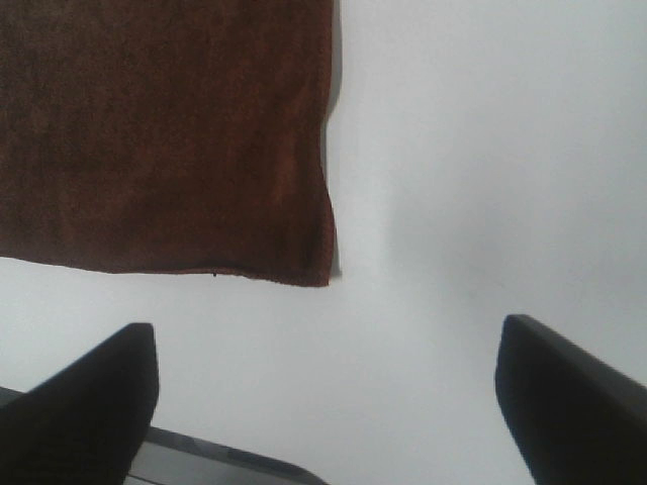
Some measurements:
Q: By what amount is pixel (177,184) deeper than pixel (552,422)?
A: 14.6 cm
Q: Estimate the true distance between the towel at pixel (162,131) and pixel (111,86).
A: 3.6 cm
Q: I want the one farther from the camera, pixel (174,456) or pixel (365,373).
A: pixel (174,456)
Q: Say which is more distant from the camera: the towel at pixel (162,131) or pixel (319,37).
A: the towel at pixel (162,131)
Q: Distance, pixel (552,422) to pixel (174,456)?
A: 22.6 cm
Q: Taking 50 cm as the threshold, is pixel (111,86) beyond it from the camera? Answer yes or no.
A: no
